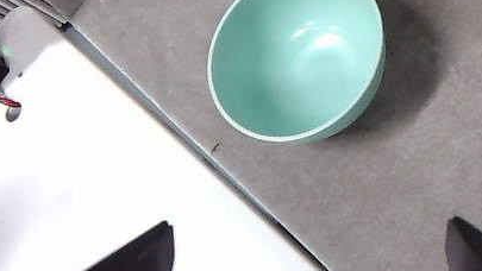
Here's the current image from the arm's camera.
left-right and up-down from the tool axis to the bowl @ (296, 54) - left 9 mm / down 33 mm
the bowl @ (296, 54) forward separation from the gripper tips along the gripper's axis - 274 mm
